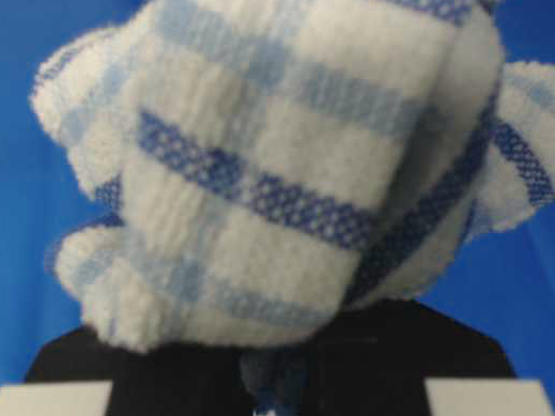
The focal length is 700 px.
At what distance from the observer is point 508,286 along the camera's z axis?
0.370m

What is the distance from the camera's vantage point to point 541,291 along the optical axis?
367 mm

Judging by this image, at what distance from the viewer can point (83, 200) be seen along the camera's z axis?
419mm

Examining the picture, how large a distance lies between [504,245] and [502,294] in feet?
0.107

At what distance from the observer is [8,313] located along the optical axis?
0.370m

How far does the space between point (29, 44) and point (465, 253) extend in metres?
0.350

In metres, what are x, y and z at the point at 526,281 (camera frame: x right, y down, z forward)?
(0.134, 0.040, 0.371)

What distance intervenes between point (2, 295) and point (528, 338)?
0.279 m

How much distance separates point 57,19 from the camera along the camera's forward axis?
0.536m

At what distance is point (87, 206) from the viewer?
41.5 centimetres

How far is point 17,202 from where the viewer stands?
41.9 cm

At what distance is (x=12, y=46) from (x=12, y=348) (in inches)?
10.12

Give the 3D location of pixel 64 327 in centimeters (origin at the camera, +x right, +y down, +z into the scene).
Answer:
(-11.1, 6.2, 36.0)

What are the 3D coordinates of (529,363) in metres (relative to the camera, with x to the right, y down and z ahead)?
(0.125, 0.077, 0.341)

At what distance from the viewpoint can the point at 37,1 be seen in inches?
21.76

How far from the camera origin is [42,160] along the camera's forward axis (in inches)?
17.34
